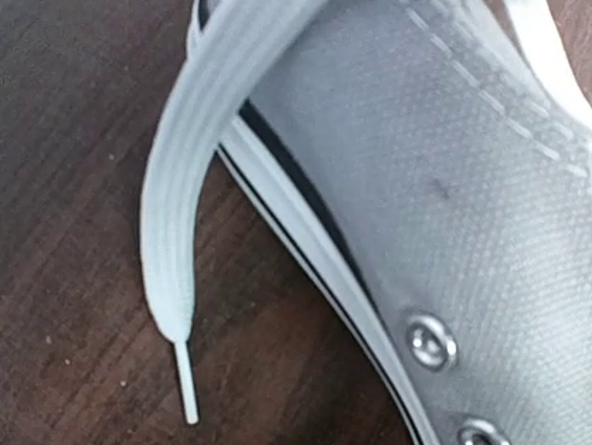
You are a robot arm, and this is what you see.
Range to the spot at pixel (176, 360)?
0.098 metres
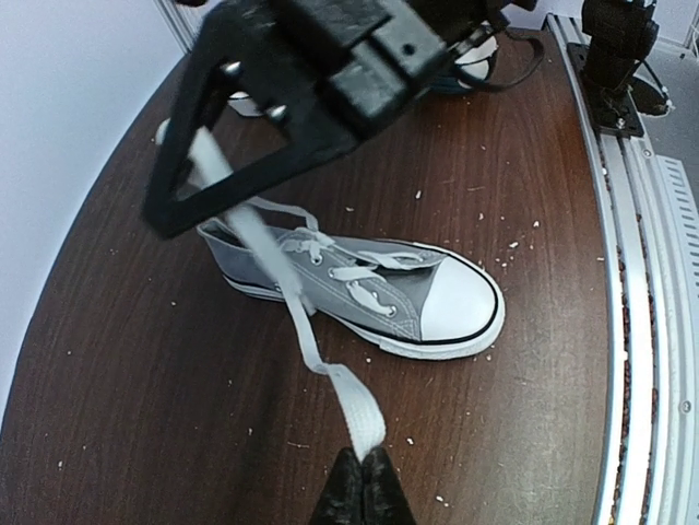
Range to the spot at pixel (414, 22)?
0.073 metres
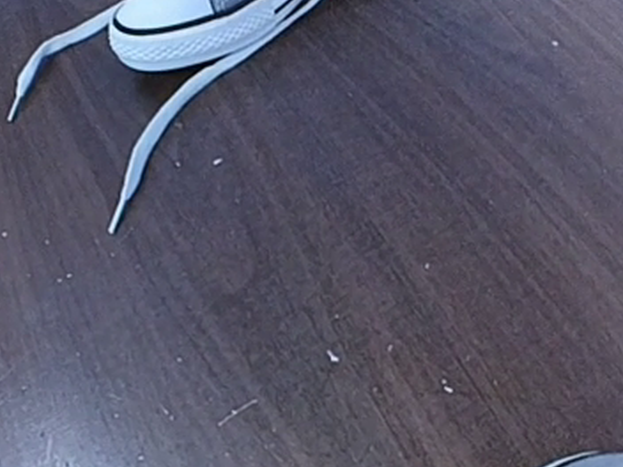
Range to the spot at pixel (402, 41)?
0.331 metres
